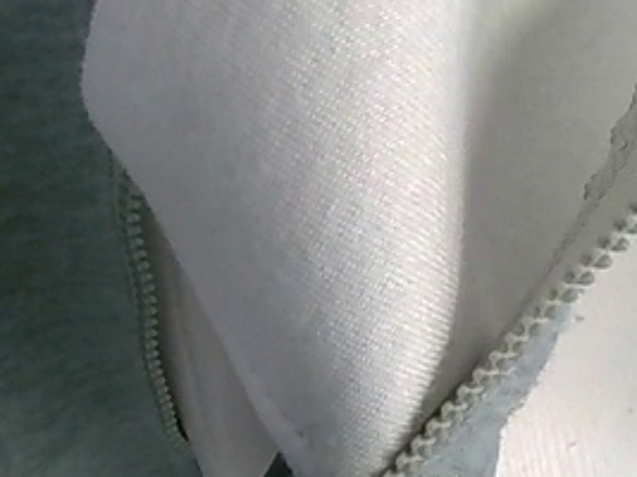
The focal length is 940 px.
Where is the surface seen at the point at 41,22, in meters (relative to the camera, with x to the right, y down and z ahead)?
(-0.049, -0.038, 0.173)

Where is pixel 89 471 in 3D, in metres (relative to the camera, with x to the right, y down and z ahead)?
(-0.049, 0.049, 0.196)

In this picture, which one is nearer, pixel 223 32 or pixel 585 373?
pixel 223 32

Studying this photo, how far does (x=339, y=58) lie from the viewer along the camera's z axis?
104 mm

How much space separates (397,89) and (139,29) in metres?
0.03

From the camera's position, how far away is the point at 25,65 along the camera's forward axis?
0.568 ft

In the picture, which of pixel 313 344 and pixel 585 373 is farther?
pixel 585 373

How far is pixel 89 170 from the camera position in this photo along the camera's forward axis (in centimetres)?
18.6

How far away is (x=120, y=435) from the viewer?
0.656 feet

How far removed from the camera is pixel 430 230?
0.351 feet

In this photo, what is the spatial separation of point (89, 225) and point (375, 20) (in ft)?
0.33

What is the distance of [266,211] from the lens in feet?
0.35

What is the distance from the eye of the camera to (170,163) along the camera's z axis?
113mm

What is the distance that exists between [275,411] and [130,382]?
95 millimetres

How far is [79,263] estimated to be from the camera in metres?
0.19

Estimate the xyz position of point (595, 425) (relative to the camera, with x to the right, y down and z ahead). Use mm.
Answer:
(99, 67, 326)

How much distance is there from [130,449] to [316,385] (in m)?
0.11

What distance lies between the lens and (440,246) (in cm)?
10.8

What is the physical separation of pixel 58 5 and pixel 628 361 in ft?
0.79
